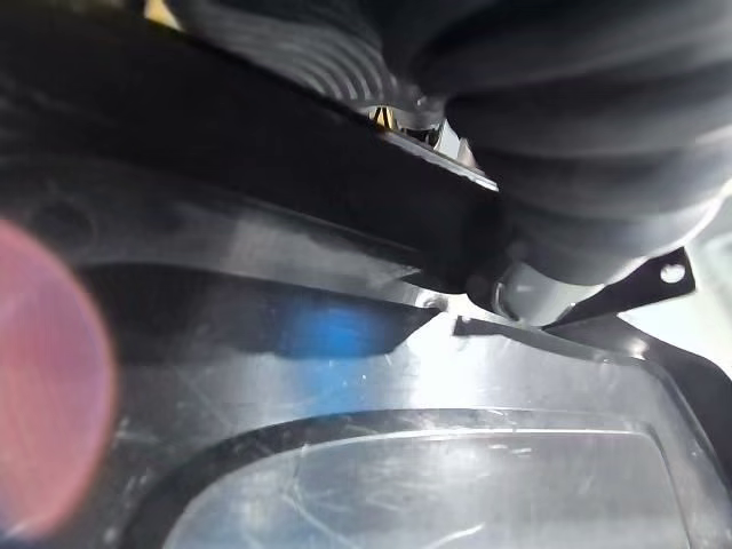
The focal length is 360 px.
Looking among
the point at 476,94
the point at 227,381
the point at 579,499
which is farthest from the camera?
the point at 579,499

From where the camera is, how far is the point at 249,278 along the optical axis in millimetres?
104

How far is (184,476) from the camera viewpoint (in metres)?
0.08

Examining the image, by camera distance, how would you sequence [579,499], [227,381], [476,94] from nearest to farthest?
[476,94] → [227,381] → [579,499]

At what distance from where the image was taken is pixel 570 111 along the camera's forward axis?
5.9cm

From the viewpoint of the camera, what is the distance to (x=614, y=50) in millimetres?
62

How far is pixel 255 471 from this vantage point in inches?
3.45

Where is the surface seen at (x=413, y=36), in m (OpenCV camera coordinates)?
(0.007, -0.047, 0.065)

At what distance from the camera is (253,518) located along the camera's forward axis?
0.08 metres

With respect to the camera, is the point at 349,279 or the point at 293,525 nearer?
the point at 293,525

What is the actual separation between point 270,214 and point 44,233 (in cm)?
5.4

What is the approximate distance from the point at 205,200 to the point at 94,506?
7.6cm

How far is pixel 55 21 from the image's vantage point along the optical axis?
78 millimetres

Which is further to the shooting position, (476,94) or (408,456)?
(408,456)

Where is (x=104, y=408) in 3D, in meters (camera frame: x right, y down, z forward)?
(-0.062, 0.026, 0.082)

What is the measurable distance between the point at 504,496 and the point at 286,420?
0.231 feet

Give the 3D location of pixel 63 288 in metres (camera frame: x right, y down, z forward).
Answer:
(-0.075, -0.002, 0.087)

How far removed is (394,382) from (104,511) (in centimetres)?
7.4

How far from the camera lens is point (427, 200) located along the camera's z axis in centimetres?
10.9

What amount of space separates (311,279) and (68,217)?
0.06 metres

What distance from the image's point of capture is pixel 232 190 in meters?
0.10

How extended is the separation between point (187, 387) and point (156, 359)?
0.01 metres

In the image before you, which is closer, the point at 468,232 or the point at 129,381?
the point at 129,381
